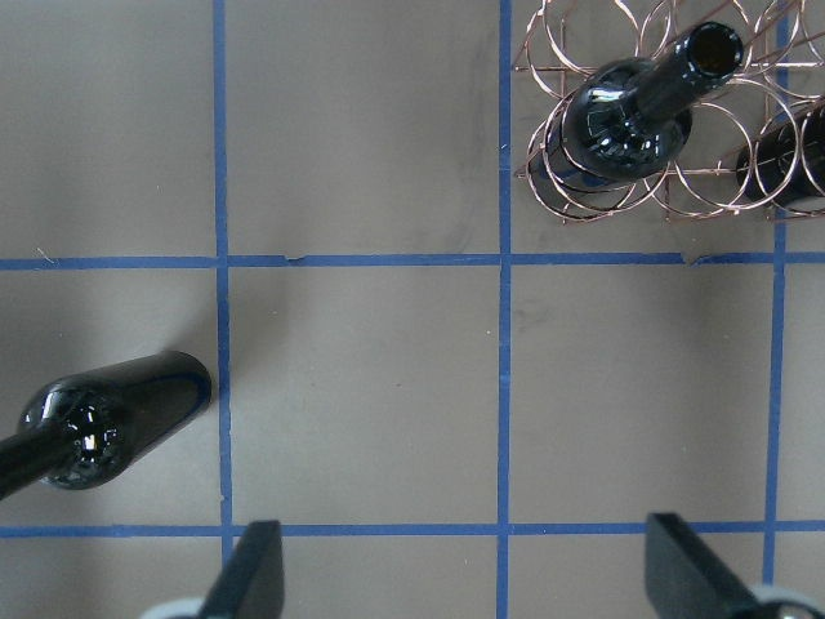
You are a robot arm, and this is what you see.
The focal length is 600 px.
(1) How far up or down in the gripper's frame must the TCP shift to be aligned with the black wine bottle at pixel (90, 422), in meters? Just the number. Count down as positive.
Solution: 0.027
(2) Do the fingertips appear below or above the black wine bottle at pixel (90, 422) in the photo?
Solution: below
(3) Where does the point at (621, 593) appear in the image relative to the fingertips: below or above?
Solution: below
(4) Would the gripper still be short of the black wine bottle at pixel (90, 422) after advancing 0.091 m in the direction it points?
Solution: yes
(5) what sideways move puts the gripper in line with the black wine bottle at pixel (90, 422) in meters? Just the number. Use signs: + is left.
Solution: 0.208
